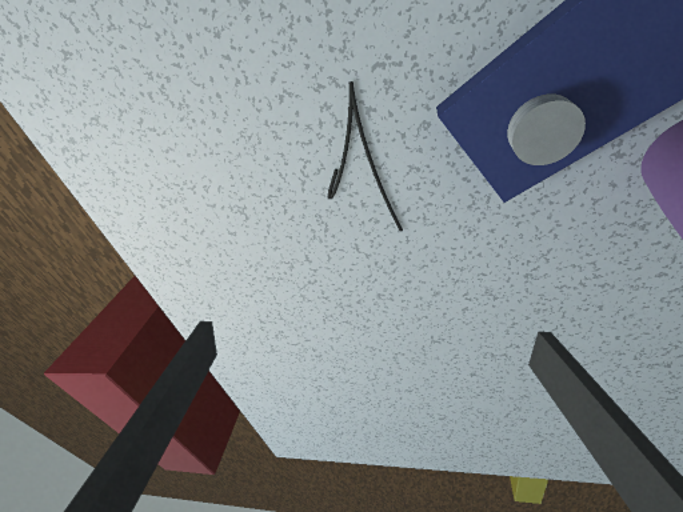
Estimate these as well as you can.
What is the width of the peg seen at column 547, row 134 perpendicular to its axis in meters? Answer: 0.048
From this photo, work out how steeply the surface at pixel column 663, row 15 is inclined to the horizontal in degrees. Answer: 0
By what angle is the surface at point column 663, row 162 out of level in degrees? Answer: 82
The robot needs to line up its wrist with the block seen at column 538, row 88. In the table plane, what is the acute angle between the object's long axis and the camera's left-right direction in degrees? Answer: 45
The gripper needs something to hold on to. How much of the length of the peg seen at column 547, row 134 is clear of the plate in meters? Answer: 0.018
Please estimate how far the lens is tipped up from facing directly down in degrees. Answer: 40
